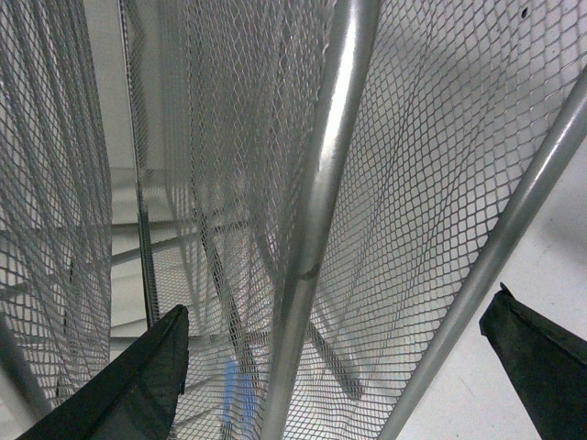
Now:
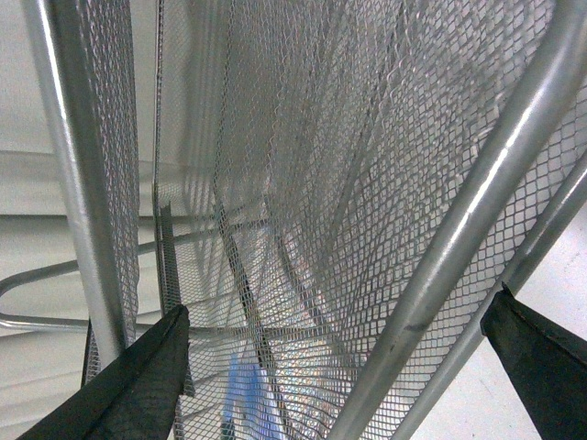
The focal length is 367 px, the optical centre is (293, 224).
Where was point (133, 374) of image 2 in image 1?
on the gripper
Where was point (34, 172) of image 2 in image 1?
out of view
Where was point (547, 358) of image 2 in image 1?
on the gripper
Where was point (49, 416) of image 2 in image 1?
on the gripper
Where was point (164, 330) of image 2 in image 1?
on the gripper
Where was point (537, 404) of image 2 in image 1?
on the gripper
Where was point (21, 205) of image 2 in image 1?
out of view
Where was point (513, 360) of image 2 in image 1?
on the gripper
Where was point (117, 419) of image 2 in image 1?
on the gripper
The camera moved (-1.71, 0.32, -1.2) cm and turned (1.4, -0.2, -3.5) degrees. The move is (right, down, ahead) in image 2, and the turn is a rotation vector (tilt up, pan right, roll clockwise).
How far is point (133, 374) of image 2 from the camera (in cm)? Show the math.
Same point in image 1: it moves with the camera, so can't triangulate
Depth ~ 7.2 cm
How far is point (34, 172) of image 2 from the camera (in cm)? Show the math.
Same point in image 1: out of view, so can't triangulate
Depth ~ 35.9 cm
